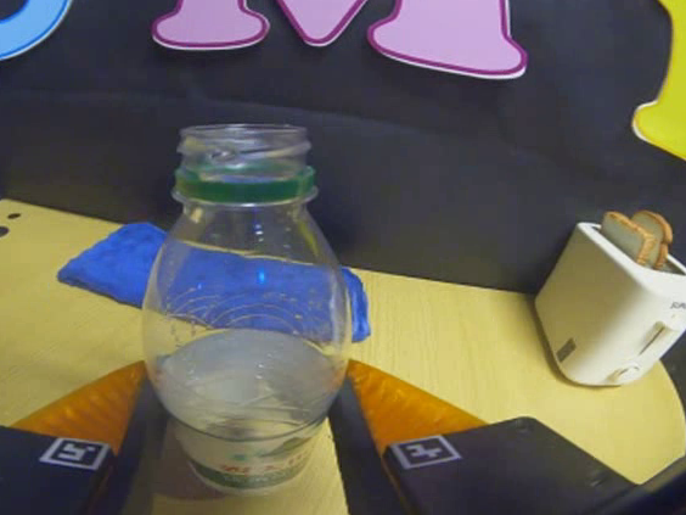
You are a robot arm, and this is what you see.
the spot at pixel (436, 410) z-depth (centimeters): 10.3
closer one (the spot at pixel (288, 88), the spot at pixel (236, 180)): spot at pixel (236, 180)
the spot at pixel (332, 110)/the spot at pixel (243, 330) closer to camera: spot at pixel (243, 330)
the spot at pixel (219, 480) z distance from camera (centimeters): 11.5
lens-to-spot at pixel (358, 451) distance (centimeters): 8.6
